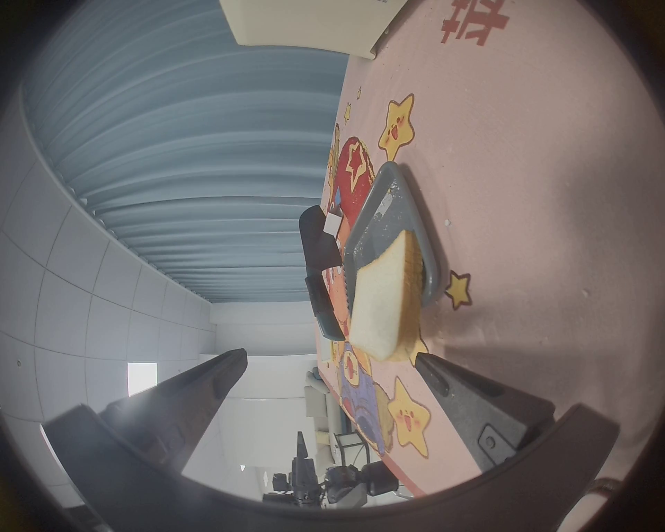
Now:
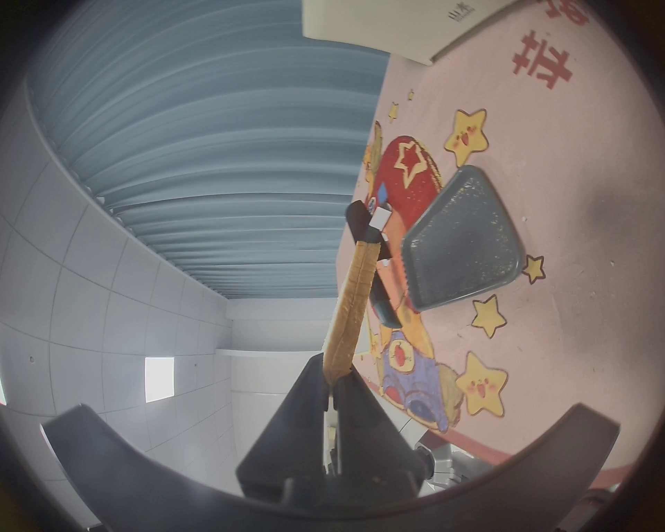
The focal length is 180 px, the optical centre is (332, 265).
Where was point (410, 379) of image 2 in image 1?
[357, 393]
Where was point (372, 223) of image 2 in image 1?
[326, 229]
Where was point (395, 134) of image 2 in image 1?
[347, 136]
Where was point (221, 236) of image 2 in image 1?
[201, 239]
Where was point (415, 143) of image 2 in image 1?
[359, 144]
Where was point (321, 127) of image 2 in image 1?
[297, 131]
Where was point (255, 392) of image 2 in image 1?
[239, 397]
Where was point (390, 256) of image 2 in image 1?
[340, 263]
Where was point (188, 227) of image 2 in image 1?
[168, 229]
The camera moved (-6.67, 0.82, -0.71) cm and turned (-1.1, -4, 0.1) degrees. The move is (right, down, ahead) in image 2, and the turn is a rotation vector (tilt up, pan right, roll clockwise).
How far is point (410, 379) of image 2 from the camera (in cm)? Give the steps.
Match in image 1: (357, 393)
Lens distortion: too large to triangulate
Depth by eye ≈ 23.2 cm
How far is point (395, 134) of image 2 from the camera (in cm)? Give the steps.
Match in image 1: (347, 136)
Lens distortion: too large to triangulate
Depth by eye ≈ 25.9 cm
